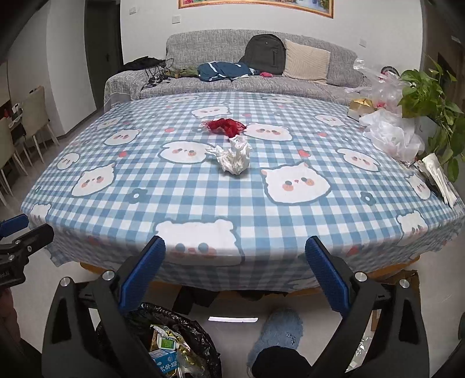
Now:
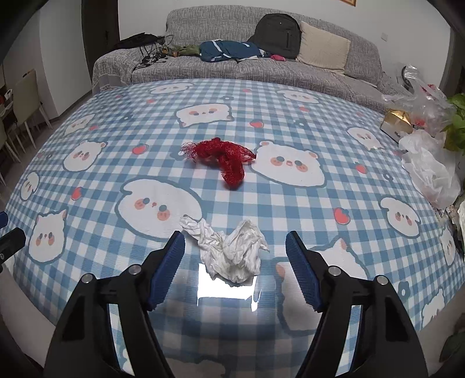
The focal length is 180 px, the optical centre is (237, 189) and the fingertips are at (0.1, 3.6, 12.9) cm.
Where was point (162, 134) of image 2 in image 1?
[184, 122]
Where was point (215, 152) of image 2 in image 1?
[221, 124]
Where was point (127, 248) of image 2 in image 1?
[168, 169]
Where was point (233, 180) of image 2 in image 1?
[233, 136]
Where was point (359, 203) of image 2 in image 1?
[318, 149]
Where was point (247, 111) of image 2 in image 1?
[240, 109]
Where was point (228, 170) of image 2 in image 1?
[230, 132]
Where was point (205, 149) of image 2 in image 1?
[215, 123]
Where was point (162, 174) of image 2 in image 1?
[188, 139]
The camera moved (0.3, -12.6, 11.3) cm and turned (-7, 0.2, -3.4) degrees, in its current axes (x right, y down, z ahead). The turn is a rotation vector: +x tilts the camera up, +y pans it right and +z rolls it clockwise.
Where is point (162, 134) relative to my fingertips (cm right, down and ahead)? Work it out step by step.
Same point in image 1: (184, 122)
Lens distortion: too large to triangulate
Depth by eye ≈ 25.7 cm
Right of the camera ≈ -11.9 cm
Down from the camera ≈ -8.7 cm
From the fingertips = (right, down, depth) - fingertips = (-11.9, -8.7, 25.7) - (0.1, 3.6, 12.9) = (-12.0, -12.3, 12.8) cm
Would closing now pinch that exact spot? no
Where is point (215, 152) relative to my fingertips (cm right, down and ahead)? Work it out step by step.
Same point in image 1: (221, 124)
Lens distortion: too large to triangulate
Depth by eye ≈ 20.3 cm
Right of the camera = (x - centre x) × depth / focal length = (215 - 237) × 20.3 / 180 = -2.5 cm
Down from the camera = (y - centre y) × depth / focal length = (152 - 189) × 20.3 / 180 = -4.2 cm
From the fingertips = (right, down, depth) - fingertips = (-2.5, -4.2, 20.3) - (0.1, 3.6, 12.9) = (-2.6, -7.8, 7.4) cm
Would closing now pinch that exact spot? no
